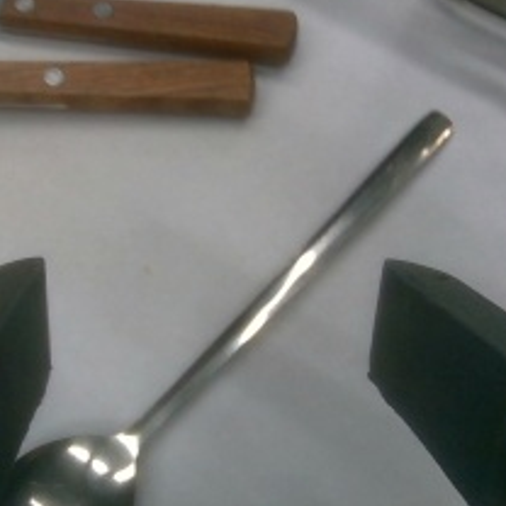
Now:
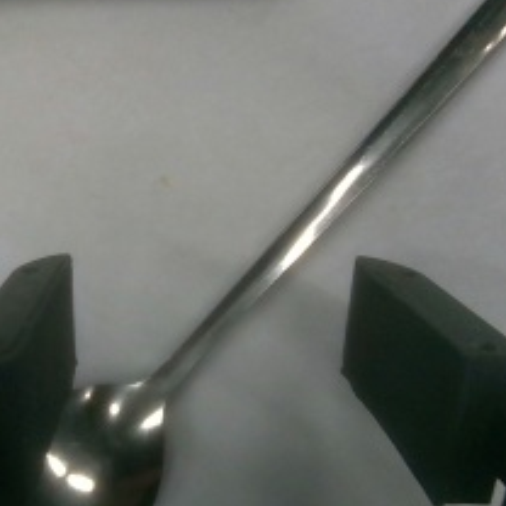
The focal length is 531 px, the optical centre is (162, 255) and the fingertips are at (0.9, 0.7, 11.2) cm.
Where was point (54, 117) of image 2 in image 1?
[60, 215]
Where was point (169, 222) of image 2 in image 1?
[149, 302]
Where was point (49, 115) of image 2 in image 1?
[57, 213]
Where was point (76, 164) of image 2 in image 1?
[75, 253]
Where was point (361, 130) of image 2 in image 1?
[307, 232]
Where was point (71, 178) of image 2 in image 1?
[70, 264]
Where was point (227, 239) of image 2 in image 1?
[195, 319]
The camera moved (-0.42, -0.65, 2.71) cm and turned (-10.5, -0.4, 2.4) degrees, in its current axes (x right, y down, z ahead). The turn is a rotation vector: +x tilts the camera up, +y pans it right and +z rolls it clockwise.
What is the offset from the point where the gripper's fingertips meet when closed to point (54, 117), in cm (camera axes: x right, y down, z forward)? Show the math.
Match in image 1: (60, 215)
Lens distortion: small
With the camera's turn undone = (60, 215) rotated by (10.5, 0.4, -2.4) degrees = (57, 119)
Parallax in x = 57 − 54 = 3 px, too small to triangulate
Depth by eye ≈ 13.0 cm
Right of the camera = (x − centre x) × depth ÷ focal length = (54 − 162) × 13.0 ÷ 531 = -2.6 cm
Down from the camera = (y − centre y) × depth ÷ focal length = (117 − 255) × 13.0 ÷ 531 = -3.4 cm
From the fingertips = (right, down, depth) − fingertips = (-2.6, -3.4, 13.0) − (0.9, 0.7, 11.2) = (-3.5, -4.1, 1.8) cm
Would closing now pinch that exact spot? no
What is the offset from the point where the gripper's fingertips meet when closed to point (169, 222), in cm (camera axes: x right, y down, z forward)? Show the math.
Match in image 1: (149, 302)
Lens distortion: small
With the camera's turn undone = (149, 302) rotated by (10.5, 0.4, -2.4) degrees = (153, 205)
Parallax in y = 205 − 222 = -17 px
Pixels from centre = 205 − 255 = -50 px
Depth = (focal length × move down − pixels from centre × move ahead) ÷ parallax = (531 × (-0.65) − (-50) × 2.71) ÷ (-17) = (-345.15 − (-135.5)) ÷ (-17) = -209.65 ÷ (-17) = 12.3 cm
Right of the camera = (x − centre x) × depth ÷ focal length = (169 − 162) × 12.3 ÷ 531 = 0.2 cm
Down from the camera = (y − centre y) × depth ÷ focal length = (222 − 255) × 12.3 ÷ 531 = -0.8 cm
From the fingertips = (right, down, depth) − fingertips = (0.2, -0.8, 12.3) − (0.9, 0.7, 11.2) = (-0.7, -1.5, 1.1) cm
Would closing now pinch that exact spot? maybe
